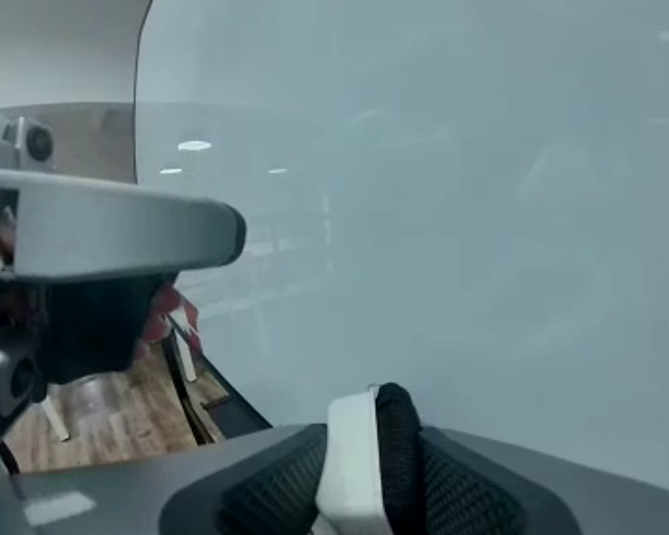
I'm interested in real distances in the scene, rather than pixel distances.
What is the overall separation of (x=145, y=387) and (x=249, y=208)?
2.243 metres

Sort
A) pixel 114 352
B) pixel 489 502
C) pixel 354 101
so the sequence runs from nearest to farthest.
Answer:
pixel 489 502 → pixel 114 352 → pixel 354 101

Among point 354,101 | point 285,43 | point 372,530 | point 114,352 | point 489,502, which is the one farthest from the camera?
point 285,43

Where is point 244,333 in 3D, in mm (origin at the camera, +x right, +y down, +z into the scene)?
(-99, 70, 297)

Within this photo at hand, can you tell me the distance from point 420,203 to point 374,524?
12.9 centimetres

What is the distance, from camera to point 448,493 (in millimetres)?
69

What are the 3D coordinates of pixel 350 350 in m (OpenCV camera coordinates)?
(0.009, 0.052, 0.172)

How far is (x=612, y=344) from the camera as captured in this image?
0.065m

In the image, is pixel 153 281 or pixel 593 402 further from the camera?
pixel 153 281

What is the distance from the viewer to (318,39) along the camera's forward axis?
14.3 centimetres

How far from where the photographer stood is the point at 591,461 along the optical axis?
0.233ft

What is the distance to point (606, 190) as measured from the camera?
62 mm

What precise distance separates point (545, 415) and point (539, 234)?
75 millimetres

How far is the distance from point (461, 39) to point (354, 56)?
0.059 metres

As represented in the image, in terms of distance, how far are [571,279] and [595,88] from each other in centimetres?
6.4

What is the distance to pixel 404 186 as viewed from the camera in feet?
0.397

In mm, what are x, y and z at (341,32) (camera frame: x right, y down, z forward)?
(0, -127, 130)

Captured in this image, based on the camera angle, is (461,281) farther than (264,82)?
No

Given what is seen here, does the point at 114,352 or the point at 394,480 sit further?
the point at 114,352

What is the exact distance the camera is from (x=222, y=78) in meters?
0.242

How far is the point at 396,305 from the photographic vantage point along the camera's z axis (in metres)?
0.137

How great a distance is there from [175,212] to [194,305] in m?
0.402

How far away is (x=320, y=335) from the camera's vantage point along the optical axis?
0.631ft
